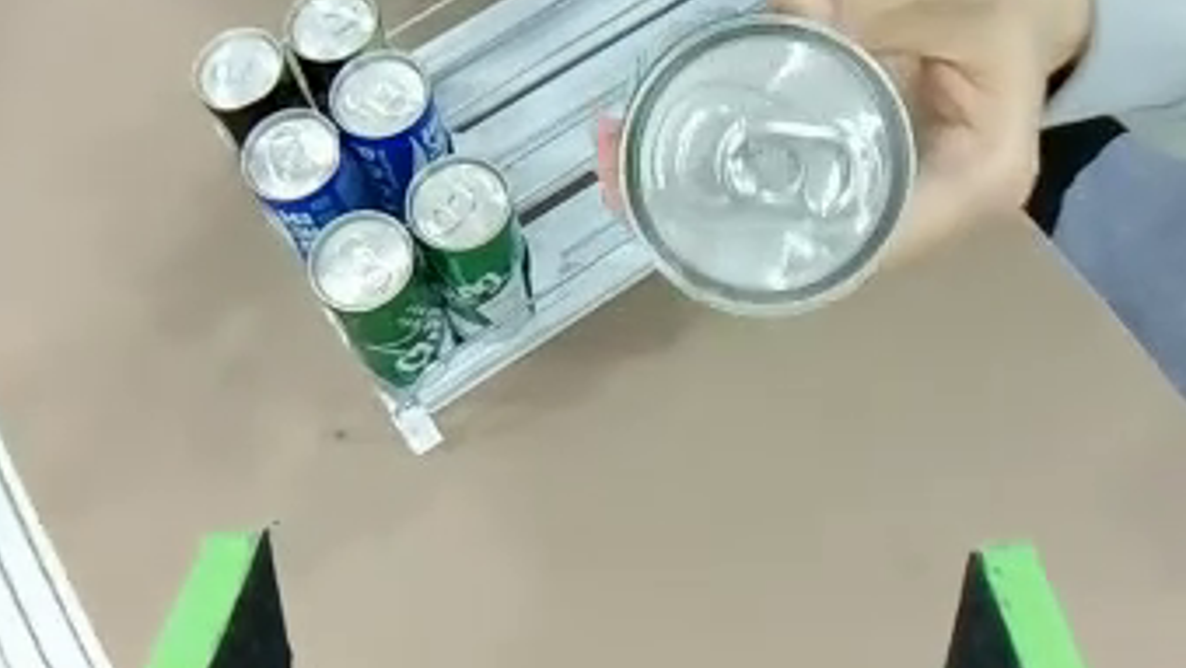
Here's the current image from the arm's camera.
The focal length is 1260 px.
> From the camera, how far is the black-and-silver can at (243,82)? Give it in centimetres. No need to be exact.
66 cm
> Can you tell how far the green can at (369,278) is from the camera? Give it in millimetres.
589 mm
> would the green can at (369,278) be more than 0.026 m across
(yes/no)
yes
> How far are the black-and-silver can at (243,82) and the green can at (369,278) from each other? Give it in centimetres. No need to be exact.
15 cm
